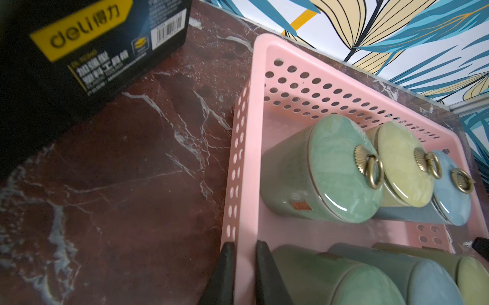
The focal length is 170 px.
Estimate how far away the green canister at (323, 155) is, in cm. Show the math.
True span ~ 7.4 cm
Opposite edges: (317, 219), (327, 116)
Span in pixels = sqrt((327 - 317)**2 + (219 - 116)**2) = 103 px
Depth = focal length * true span / span in pixels = 170 * 7.4 / 103 = 12.2 cm
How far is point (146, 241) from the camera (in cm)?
13.9
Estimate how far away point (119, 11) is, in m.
0.100
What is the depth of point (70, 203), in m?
0.126
